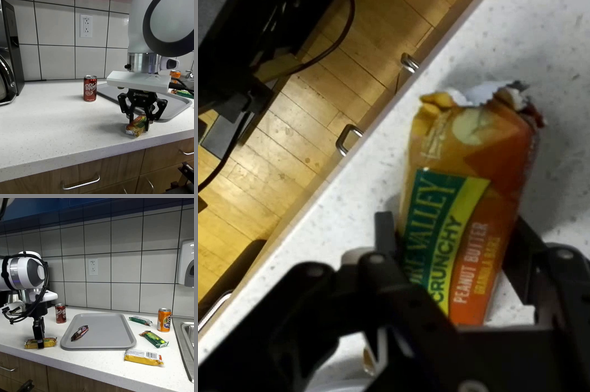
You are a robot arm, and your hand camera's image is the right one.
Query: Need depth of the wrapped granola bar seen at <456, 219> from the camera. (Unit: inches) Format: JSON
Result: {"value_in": 5.6}
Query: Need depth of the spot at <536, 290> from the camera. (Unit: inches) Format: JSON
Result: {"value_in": 5.2}
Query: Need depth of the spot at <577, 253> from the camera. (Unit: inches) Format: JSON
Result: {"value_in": 5.0}
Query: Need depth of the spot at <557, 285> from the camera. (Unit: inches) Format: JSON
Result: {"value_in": 4.1}
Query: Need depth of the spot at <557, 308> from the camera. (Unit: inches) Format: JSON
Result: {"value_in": 3.9}
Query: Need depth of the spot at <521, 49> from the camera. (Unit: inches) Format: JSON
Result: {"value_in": 5.8}
